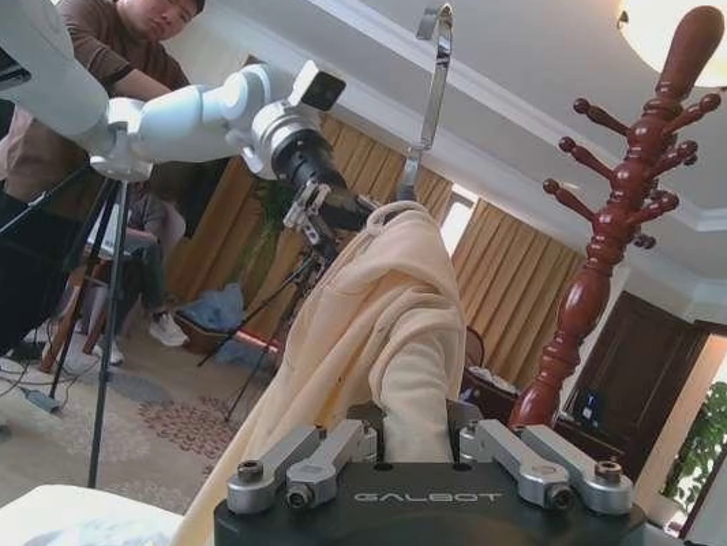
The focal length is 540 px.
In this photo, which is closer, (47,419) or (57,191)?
(57,191)

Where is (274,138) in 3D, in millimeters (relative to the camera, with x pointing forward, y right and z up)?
(575, -93, 142)

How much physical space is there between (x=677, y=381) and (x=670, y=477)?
2.950 ft

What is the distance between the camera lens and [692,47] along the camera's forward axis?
993 mm

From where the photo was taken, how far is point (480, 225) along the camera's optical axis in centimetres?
529.9

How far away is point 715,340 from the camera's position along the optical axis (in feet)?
15.277

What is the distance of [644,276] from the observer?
4825 mm

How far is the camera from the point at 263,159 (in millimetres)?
603

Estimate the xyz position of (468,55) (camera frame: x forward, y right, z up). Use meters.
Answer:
(3.425, 0.673, 1.390)

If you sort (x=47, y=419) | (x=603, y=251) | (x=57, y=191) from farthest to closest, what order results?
(x=47, y=419), (x=57, y=191), (x=603, y=251)

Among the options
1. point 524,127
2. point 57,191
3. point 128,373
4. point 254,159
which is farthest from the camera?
point 524,127

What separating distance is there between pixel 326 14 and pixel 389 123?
3.815ft

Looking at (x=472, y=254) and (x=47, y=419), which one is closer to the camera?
(x=47, y=419)

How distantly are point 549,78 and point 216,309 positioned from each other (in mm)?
2744

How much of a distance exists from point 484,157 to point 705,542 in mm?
3442

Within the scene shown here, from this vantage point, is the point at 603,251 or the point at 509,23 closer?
the point at 603,251

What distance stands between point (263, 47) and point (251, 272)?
1843 millimetres

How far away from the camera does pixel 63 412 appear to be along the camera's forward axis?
7.052ft

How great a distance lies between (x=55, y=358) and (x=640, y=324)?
177.43 inches

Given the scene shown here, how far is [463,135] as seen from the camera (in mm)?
4479

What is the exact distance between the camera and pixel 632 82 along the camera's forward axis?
9.277ft

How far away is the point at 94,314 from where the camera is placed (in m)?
2.887

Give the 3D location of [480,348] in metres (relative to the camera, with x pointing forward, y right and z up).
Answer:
(5.125, 1.142, -0.737)
